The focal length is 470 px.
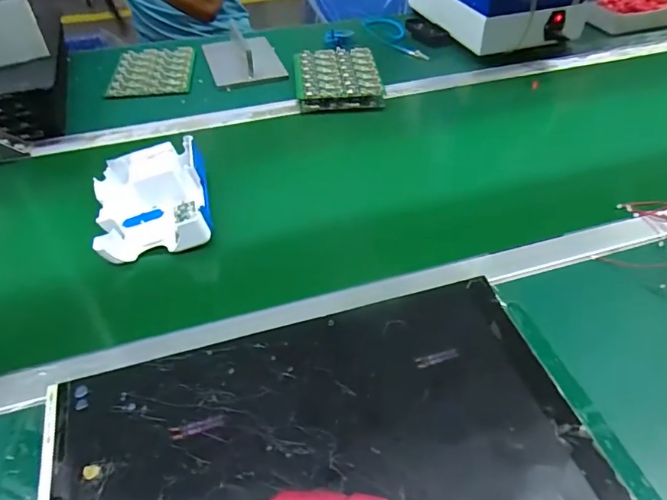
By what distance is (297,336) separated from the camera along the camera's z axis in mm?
517

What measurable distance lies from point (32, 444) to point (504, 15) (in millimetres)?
968

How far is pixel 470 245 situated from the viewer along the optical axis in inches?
47.29

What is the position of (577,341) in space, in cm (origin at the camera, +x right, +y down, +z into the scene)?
(27.1, 10.2, 52.8)

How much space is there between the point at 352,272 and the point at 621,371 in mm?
788

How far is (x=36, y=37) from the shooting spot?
2.535 feet

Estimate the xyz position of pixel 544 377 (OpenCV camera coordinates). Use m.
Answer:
(0.222, 0.133, 0.497)

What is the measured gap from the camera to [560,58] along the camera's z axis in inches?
38.75

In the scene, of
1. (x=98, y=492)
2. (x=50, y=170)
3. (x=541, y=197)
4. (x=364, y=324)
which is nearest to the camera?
(x=98, y=492)

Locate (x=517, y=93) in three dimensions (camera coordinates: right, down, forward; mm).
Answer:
(413, -351, 1066)

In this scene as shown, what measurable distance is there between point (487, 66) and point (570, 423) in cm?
72.5

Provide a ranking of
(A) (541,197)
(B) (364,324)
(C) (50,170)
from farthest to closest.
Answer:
1. (A) (541,197)
2. (C) (50,170)
3. (B) (364,324)

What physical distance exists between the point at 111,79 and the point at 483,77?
2.347 ft

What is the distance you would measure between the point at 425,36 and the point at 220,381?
870 mm

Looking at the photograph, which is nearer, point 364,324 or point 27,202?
point 364,324

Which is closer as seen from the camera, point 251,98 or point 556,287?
point 556,287

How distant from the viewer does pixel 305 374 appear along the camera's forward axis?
1.609ft

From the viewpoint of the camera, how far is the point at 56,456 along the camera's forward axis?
1.429 feet

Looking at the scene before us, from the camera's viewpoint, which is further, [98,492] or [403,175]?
[403,175]

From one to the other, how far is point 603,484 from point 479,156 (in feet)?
2.827

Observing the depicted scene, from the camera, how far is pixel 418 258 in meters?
1.238

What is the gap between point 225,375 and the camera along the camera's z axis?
48.6 centimetres

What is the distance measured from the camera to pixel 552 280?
22.67 inches
